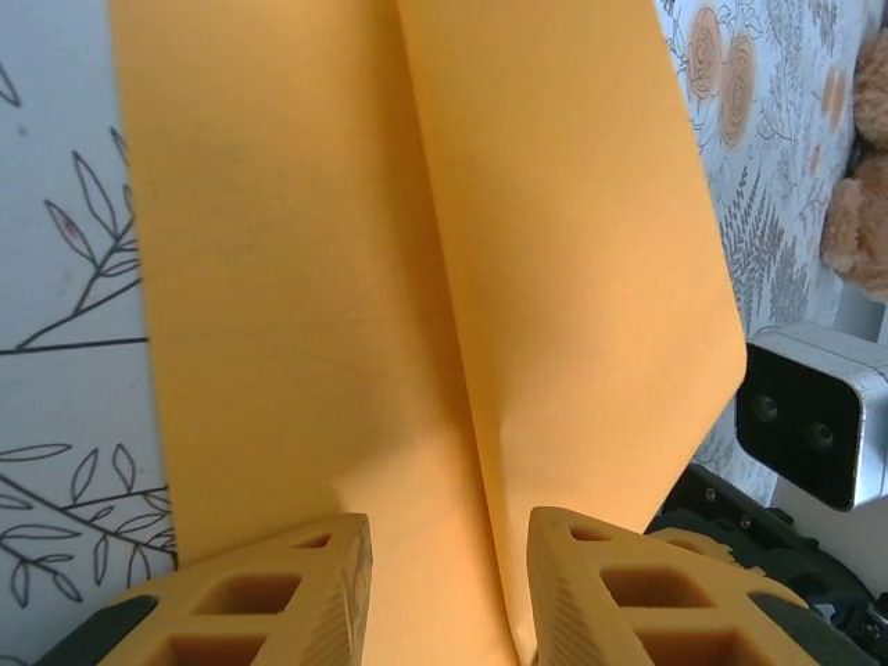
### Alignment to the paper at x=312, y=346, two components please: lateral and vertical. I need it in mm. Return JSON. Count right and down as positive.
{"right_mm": -21, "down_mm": -34}

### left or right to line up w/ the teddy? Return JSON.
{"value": "right"}

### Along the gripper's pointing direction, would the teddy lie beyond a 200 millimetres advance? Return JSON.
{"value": true}

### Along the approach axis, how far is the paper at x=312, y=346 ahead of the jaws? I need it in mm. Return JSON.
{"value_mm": 5}

